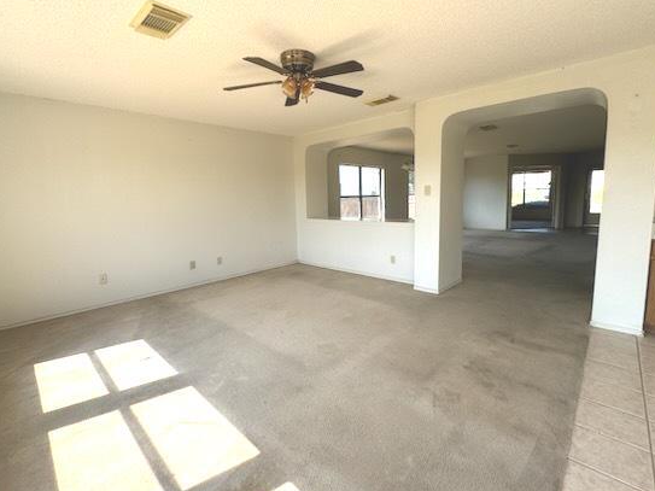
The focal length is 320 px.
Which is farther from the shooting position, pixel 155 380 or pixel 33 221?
pixel 33 221

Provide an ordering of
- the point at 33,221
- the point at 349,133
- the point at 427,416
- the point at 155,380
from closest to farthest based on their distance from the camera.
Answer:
1. the point at 427,416
2. the point at 155,380
3. the point at 33,221
4. the point at 349,133

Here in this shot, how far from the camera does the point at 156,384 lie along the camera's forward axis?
2270 mm

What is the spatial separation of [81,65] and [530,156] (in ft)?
35.3

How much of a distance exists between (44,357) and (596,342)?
4616 mm

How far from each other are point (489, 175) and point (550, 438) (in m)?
9.28

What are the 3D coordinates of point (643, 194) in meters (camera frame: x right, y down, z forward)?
(2.61, -0.43, 2.65)

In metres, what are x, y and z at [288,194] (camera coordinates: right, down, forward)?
(-0.72, -0.95, 5.85)

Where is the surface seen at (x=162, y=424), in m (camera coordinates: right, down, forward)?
(-0.96, 1.03, 1.88)

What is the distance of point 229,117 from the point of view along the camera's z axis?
4.26 m

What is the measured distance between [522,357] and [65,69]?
4330 millimetres

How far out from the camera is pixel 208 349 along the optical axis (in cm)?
276

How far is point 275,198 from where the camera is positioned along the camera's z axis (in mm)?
5626

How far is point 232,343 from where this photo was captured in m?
2.86

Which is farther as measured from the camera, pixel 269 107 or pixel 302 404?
pixel 269 107

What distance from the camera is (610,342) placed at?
2.73 meters

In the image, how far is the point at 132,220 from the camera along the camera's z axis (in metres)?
4.01

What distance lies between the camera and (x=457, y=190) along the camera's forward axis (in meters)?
4.22

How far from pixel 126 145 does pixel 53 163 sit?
30.0 inches

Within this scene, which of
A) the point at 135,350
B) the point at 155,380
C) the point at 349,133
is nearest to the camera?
the point at 155,380

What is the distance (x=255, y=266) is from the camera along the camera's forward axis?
5.47 m

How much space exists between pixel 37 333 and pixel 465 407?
386 cm

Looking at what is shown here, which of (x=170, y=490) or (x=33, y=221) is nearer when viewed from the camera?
(x=170, y=490)
